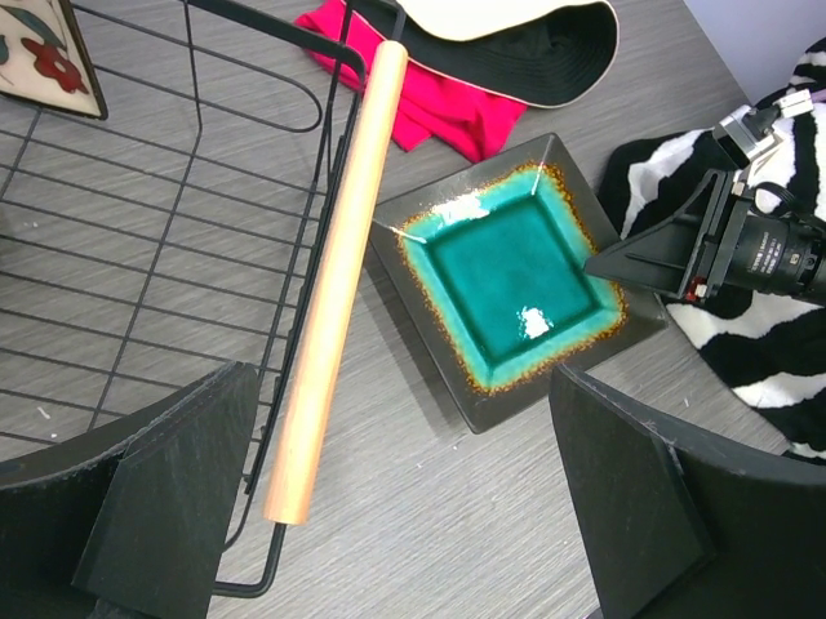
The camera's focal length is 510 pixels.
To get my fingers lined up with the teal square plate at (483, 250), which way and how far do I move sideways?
67 mm right.
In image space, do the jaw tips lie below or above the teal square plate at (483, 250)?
Below.
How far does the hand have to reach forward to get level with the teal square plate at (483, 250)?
248 mm.
